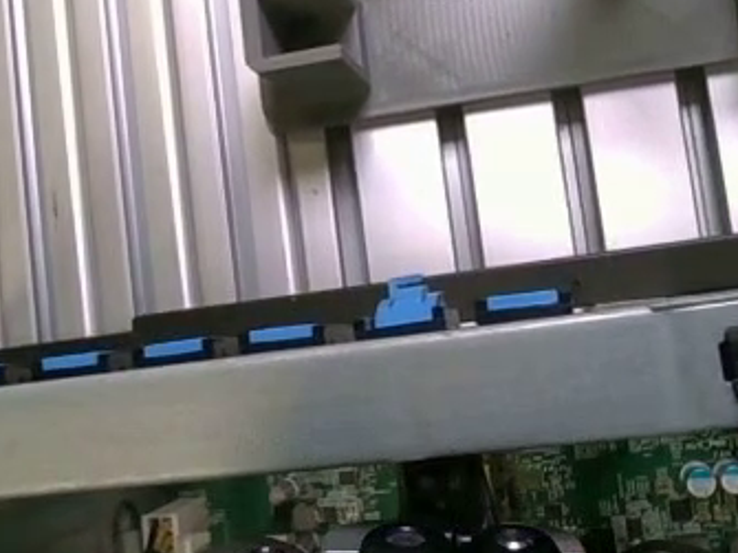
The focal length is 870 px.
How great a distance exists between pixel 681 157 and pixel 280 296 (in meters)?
0.14

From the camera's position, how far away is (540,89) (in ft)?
0.94

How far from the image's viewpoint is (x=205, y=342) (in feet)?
0.49

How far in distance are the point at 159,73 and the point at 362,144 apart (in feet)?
0.27

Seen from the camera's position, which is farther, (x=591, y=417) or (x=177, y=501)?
(x=177, y=501)

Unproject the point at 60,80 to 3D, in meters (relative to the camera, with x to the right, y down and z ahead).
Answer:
(-0.117, -0.075, 0.328)

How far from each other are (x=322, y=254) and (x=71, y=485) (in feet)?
0.59

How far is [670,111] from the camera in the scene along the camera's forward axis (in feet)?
0.92

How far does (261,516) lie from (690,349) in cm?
19.8

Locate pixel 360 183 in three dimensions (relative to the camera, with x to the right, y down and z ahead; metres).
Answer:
(-0.003, -0.032, 0.300)

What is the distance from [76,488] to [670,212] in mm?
210

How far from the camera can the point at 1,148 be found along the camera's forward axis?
33.2cm

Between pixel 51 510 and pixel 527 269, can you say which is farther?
pixel 527 269

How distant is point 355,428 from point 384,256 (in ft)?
0.58

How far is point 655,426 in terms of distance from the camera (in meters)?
0.11

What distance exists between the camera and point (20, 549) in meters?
0.22

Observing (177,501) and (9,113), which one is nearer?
(177,501)

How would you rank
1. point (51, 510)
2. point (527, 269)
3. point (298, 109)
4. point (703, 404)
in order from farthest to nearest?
point (298, 109)
point (527, 269)
point (51, 510)
point (703, 404)

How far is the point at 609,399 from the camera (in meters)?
0.11

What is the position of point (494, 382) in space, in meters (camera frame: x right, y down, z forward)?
(0.017, 0.014, 0.117)

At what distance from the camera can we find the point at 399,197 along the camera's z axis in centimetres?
29.7

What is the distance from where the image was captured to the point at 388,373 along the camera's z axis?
120 millimetres

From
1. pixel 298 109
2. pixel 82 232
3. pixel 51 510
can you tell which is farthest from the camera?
pixel 82 232
